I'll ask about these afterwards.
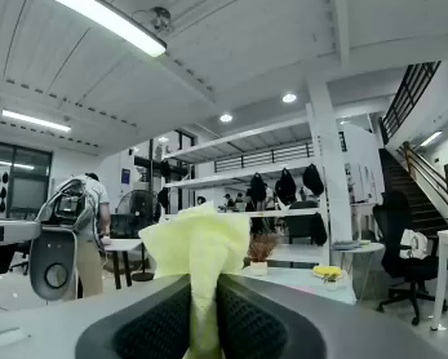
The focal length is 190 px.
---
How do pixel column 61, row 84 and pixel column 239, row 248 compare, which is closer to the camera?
Pixel column 239, row 248
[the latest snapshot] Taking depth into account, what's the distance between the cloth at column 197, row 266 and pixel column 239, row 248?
0.03 m
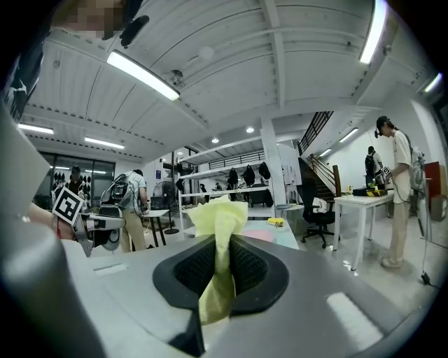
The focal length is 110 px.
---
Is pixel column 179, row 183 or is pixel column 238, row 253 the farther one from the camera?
Pixel column 179, row 183
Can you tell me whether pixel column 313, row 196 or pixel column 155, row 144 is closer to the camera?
Pixel column 313, row 196
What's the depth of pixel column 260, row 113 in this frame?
2.16 m
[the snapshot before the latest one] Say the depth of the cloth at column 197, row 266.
0.10 m
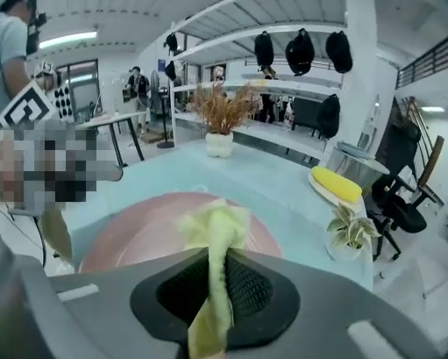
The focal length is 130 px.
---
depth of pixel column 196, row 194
0.23 m
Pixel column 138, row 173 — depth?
0.34 m
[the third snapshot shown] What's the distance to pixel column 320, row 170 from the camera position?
0.35 m
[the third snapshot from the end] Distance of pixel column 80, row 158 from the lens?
4.30 m
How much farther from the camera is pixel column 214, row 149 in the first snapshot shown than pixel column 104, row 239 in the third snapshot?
2.32 m
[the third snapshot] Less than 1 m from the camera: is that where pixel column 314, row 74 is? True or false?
False
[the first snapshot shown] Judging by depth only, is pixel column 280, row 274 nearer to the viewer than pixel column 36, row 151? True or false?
True
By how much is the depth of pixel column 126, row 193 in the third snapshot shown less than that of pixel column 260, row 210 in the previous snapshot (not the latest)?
1.57 m
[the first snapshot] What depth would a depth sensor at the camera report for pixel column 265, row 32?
1.84 m
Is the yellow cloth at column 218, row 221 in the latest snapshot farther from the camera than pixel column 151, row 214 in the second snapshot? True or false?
False
